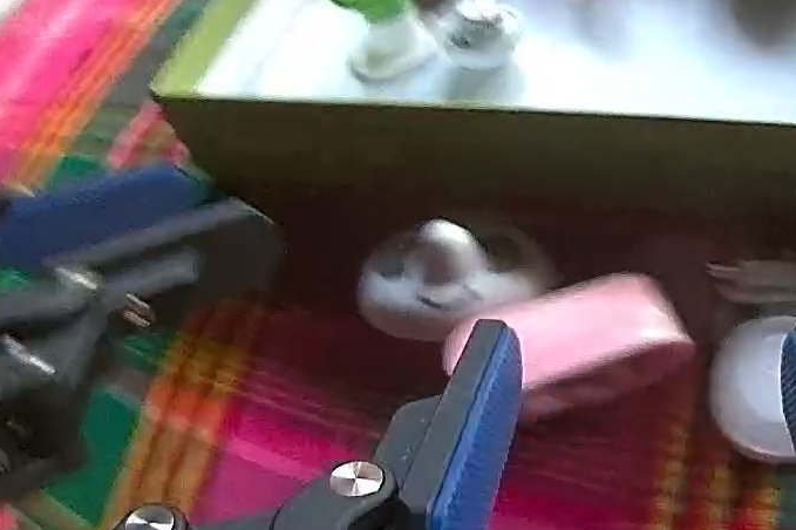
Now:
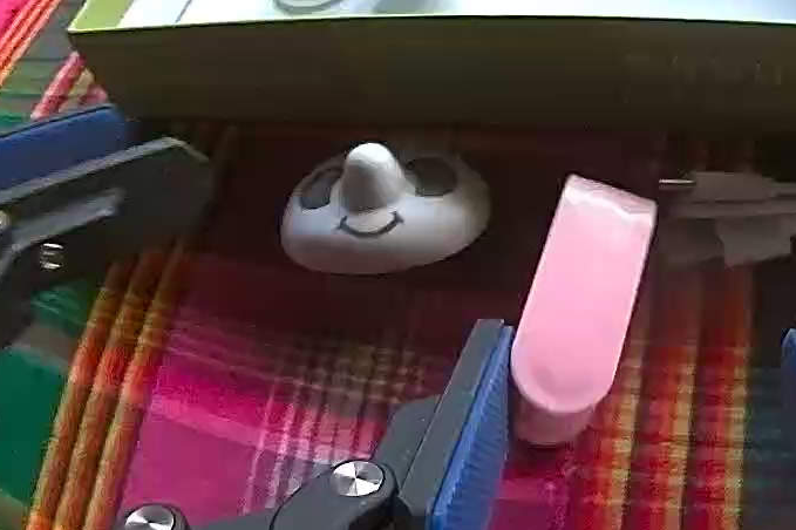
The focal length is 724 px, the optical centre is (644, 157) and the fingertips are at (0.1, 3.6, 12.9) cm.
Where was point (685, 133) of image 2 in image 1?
[734, 220]
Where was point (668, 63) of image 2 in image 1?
[723, 156]
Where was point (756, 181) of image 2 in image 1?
out of view
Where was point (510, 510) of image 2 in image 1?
out of view
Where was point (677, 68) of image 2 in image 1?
[730, 160]
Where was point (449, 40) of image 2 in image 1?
[520, 127]
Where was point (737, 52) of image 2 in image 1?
[787, 148]
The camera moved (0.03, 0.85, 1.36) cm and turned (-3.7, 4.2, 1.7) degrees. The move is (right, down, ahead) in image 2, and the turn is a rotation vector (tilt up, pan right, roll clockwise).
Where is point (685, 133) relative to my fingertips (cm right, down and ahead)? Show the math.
Match in image 1: (734, 220)
Lens distortion: small
Without the rotation = (734, 220) rotated by (3.7, -4.2, -1.7) degrees = (681, 171)
Parallax in y = 171 - 133 = 38 px
Pixels from centre = 171 - 157 = 14 px
Depth = (focal length · move down - pixels from centre · move ahead) / parallax = (724 · 0.85 - 14 · 1.36) / 38 = (615.4 - 19.04) / 38 = 596.36 / 38 = 15.7 cm
Right of the camera = (x - centre x) · depth / focal length = (685 - 644) · 15.7 / 724 = 0.9 cm
Down from the camera = (y - centre y) · depth / focal length = (133 - 157) · 15.7 / 724 = -0.5 cm
Offset = (right, down, depth) - fingertips = (0.9, -0.5, 15.7) - (0.1, 3.6, 12.9) = (0.8, -4.1, 2.8) cm
Would closing now pinch that exact spot? no
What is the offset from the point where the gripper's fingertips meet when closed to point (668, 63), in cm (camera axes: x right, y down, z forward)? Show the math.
Match in image 1: (723, 156)
Lens distortion: small
Without the rotation = (723, 156) rotated by (3.7, -4.2, -1.7) degrees = (669, 108)
Parallax in y = 108 - 63 = 45 px
Pixels from centre = 108 - 157 = -49 px
Depth = (focal length · move down - pixels from centre · move ahead) / parallax = (724 · 0.85 - (-49) · 1.36) / 45 = (615.4 - (-66.64)) / 45 = 682.04 / 45 = 15.2 cm
Right of the camera = (x - centre x) · depth / focal length = (668 - 644) · 15.2 / 724 = 0.5 cm
Down from the camera = (y - centre y) · depth / focal length = (63 - 157) · 15.2 / 724 = -2.0 cm
Offset = (right, down, depth) - fingertips = (0.5, -2.0, 15.2) - (0.1, 3.6, 12.9) = (0.4, -5.6, 2.3) cm
Would closing now pinch that exact spot? no
